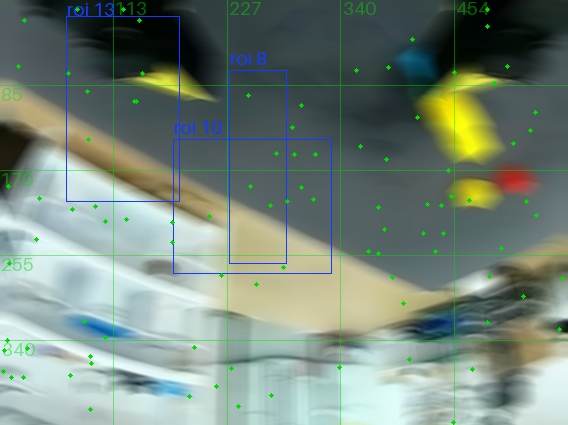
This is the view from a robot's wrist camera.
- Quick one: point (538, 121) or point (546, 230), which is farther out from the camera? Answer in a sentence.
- It's point (546, 230).
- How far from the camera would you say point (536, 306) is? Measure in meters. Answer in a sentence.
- The camera is 2.384 m from point (536, 306).
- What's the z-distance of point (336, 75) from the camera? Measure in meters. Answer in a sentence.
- That's 0.266 m.
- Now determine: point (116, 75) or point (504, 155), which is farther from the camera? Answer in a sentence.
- Point (504, 155) is deeper.
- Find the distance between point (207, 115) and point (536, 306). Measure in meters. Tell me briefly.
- ~3.786 m
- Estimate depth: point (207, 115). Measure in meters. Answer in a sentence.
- I'd estimate 0.311 m.
